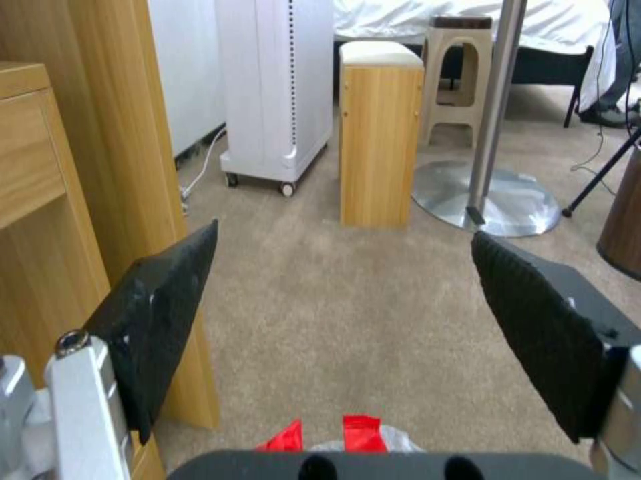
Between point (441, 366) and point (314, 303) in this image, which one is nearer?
point (441, 366)

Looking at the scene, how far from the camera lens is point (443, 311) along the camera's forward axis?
863mm

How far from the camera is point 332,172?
1.512m

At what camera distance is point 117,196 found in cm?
46.0

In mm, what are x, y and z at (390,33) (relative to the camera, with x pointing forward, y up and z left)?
(2094, 1012, -461)

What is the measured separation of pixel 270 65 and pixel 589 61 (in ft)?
6.065

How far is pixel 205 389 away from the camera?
23.64 inches

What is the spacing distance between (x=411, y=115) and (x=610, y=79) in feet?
5.259

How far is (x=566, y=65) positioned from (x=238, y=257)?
203.7cm

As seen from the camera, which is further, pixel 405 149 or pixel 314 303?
pixel 405 149

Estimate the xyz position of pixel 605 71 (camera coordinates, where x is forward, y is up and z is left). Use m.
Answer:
(1.792, 0.709, -1.588)

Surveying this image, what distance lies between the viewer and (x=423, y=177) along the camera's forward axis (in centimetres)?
140.0

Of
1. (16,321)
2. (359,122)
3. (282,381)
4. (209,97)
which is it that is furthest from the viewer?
(209,97)

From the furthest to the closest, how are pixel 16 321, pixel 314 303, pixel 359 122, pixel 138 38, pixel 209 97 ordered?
1. pixel 209 97
2. pixel 359 122
3. pixel 314 303
4. pixel 16 321
5. pixel 138 38

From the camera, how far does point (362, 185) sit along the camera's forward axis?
1108 mm

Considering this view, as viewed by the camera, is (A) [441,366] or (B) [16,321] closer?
(B) [16,321]

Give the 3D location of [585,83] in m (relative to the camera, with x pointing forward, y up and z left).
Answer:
(1.872, 0.692, -1.541)

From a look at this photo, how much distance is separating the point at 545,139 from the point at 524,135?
0.104 metres

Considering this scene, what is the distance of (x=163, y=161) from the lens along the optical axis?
1.459ft

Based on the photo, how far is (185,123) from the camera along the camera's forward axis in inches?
59.84

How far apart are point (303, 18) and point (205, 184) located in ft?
2.195

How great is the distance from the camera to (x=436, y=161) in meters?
1.587

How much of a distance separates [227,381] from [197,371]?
14.0 centimetres
